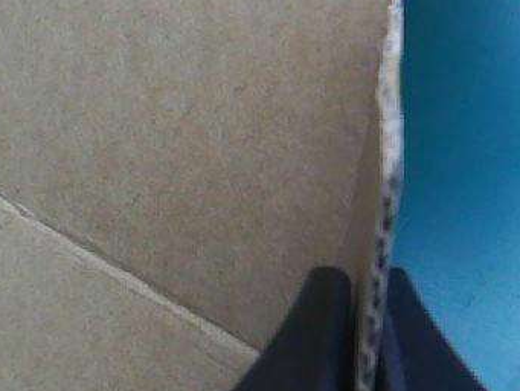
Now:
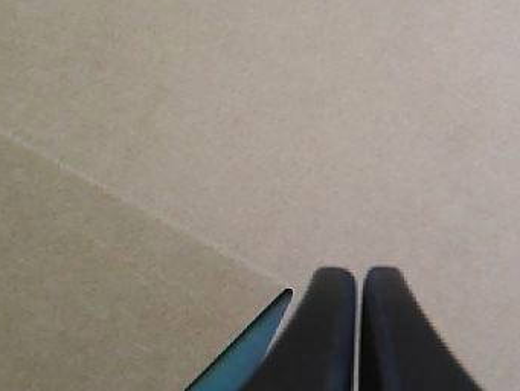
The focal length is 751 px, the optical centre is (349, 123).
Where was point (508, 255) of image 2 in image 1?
out of view
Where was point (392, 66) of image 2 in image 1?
out of view
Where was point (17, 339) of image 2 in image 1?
out of view
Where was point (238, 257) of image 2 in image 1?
out of view
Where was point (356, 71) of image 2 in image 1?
out of view
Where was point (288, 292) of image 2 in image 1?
out of view
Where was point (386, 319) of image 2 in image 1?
on the gripper
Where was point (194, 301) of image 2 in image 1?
out of view
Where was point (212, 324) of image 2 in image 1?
out of view
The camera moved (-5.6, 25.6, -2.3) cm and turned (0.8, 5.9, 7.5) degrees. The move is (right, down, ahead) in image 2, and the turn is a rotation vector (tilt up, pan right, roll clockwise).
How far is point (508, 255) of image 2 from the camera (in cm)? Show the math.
Match in image 1: out of view, so can't triangulate
Depth ≈ 27.8 cm
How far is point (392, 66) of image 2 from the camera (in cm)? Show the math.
Match in image 1: out of view, so can't triangulate
Depth ≈ 30.0 cm
